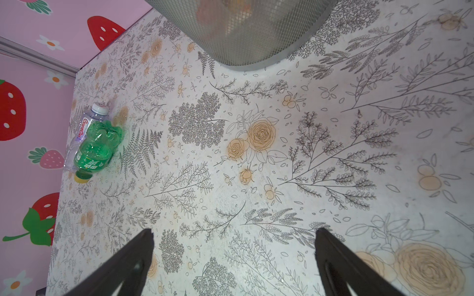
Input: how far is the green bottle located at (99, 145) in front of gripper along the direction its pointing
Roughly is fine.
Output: 26 cm.
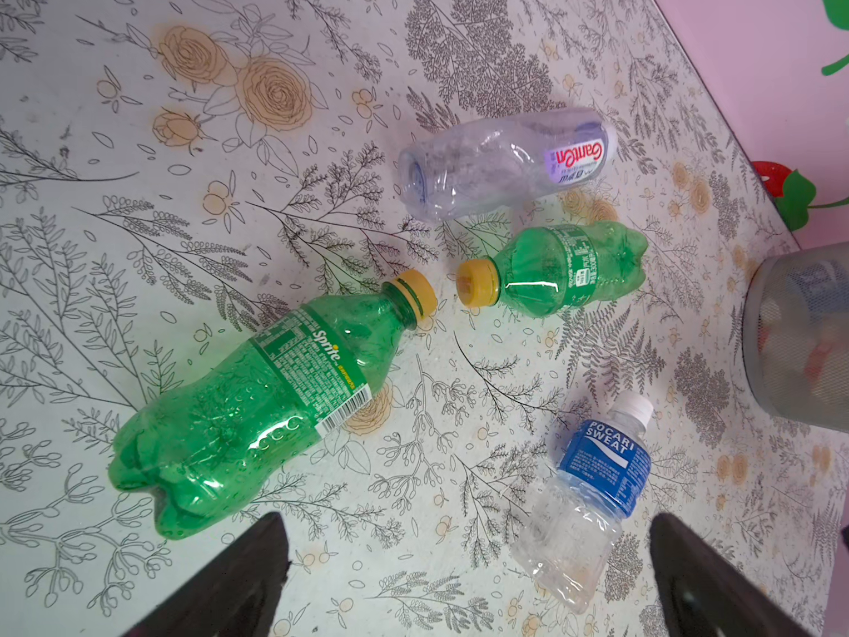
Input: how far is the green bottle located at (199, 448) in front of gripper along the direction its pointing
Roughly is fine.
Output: 6 cm.
